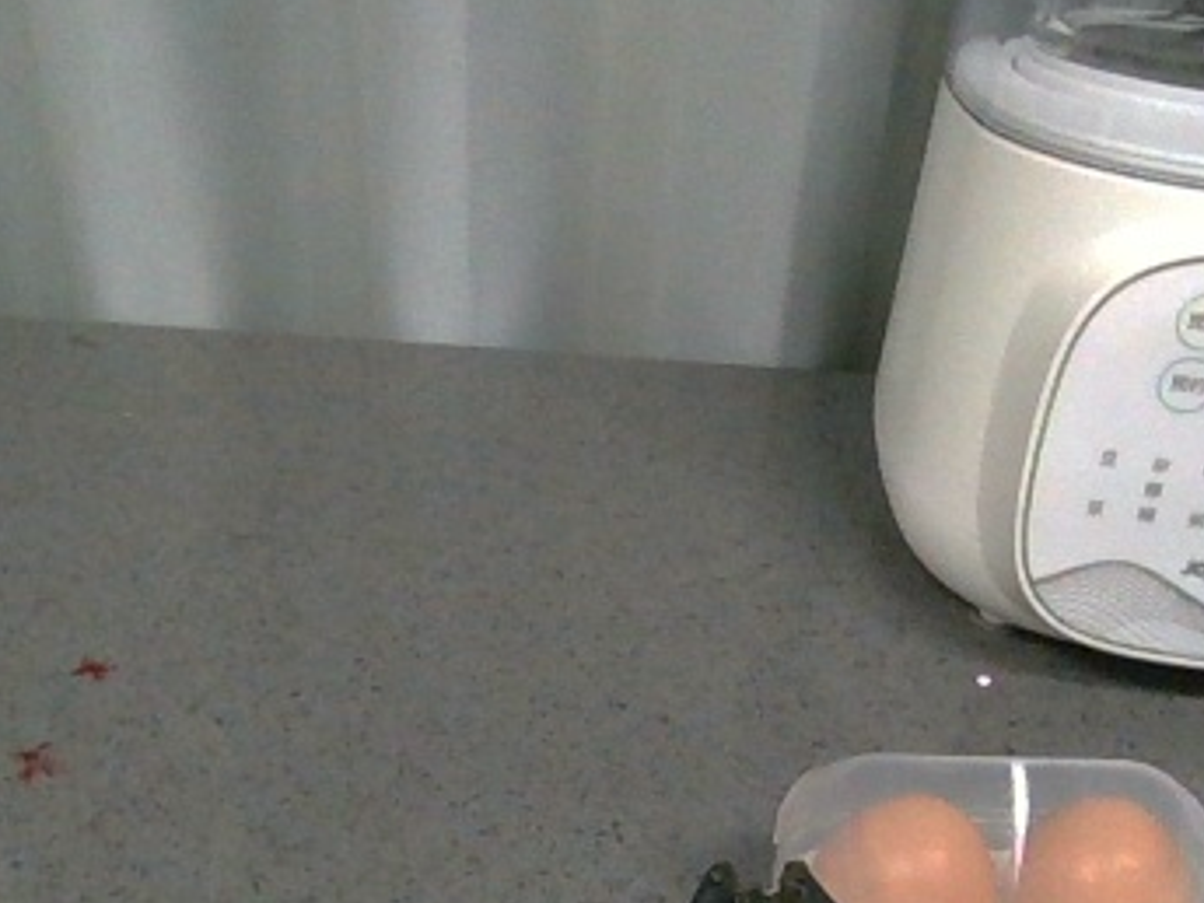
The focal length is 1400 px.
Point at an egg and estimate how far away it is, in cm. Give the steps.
Pixel: (1107, 897)
Edge pixels: (1013, 896), (1191, 896)
Apparent size = 1191 - 1013 = 178 px
Real size ≈ 3.7 cm
Distance from the camera = focal length × real size / apparent size = 1400 × 3.7 / 178 = 29.1 cm
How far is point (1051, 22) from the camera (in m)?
0.447
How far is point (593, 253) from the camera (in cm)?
66.1
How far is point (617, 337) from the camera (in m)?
0.683
